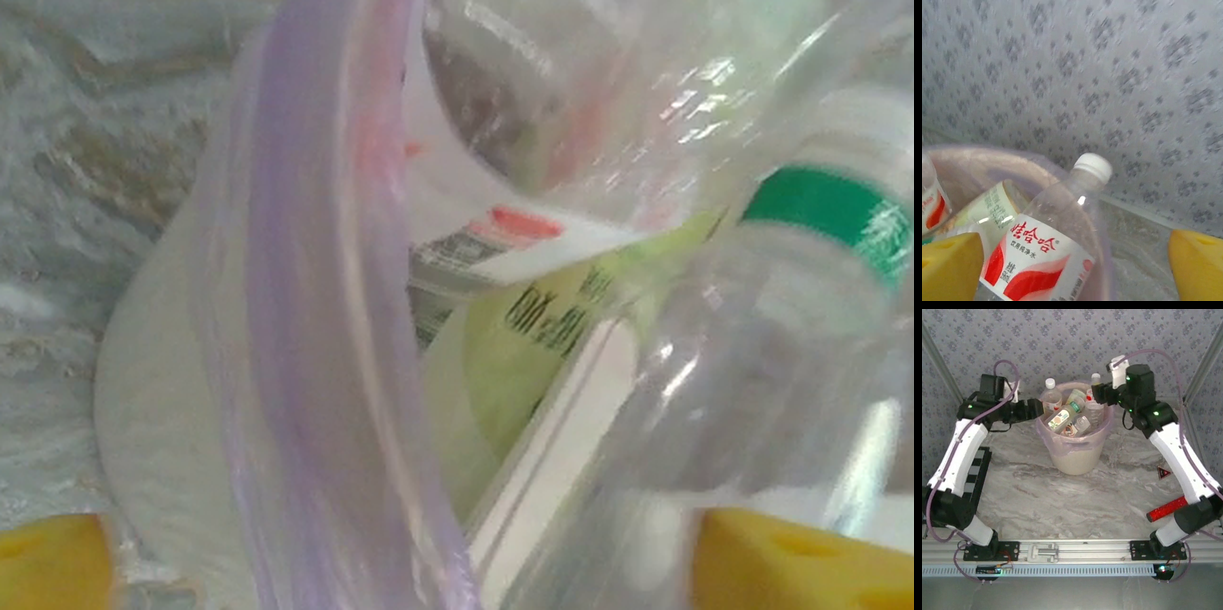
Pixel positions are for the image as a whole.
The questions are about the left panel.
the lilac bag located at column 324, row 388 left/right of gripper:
left
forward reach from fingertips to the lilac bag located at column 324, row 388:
2.2 cm
